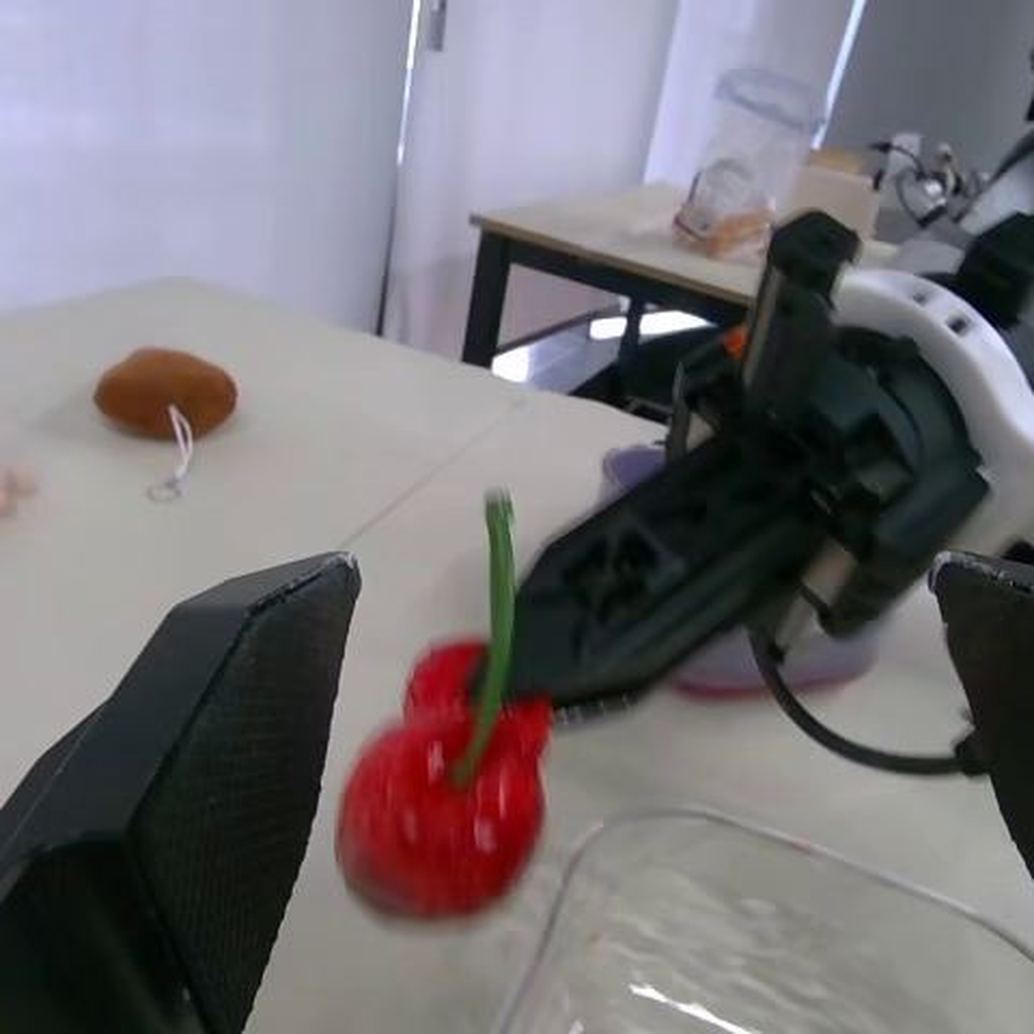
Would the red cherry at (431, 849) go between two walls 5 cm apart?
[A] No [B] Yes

B

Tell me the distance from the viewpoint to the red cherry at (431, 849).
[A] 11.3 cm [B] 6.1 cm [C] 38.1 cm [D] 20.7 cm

A

